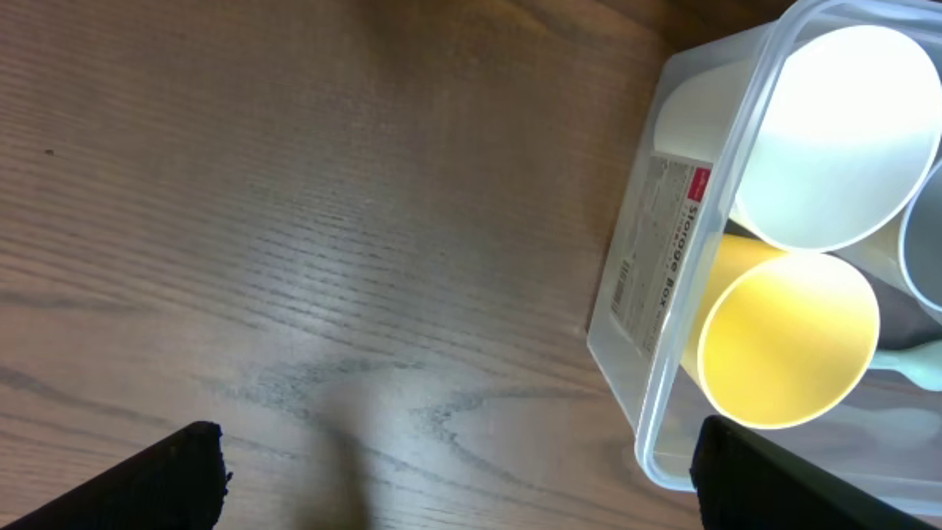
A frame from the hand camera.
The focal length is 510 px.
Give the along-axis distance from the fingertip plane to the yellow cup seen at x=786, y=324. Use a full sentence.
The remaining forward travel before the fingers are even with the yellow cup seen at x=786, y=324 is 12.5 centimeters.
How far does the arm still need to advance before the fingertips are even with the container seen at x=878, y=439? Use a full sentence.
In the gripper's forward direction, the gap from the tips to the container seen at x=878, y=439 measures 17.9 centimeters.
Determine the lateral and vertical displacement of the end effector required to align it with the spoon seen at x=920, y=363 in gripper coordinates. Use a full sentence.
The in-plane displacement from the gripper axis to the spoon seen at x=920, y=363 amounts to 27.3 centimeters to the right and 10.8 centimeters down.
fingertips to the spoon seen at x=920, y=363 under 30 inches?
yes
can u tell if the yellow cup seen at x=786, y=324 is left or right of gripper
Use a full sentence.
With respect to the fingers, the yellow cup seen at x=786, y=324 is located on the right.
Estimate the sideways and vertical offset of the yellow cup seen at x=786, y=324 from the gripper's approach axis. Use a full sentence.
The alignment correction needed for the yellow cup seen at x=786, y=324 in the tool frame is 15.4 centimeters to the right and 5.4 centimeters down.
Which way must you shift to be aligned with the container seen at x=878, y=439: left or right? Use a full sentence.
Relative to the gripper, the container seen at x=878, y=439 is on the right.
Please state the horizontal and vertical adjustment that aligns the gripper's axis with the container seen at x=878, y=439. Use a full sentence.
In the gripper frame, pointing the fingers straight at the container seen at x=878, y=439 calls for a shift of 28.3 centimeters to the right and 17.8 centimeters down.
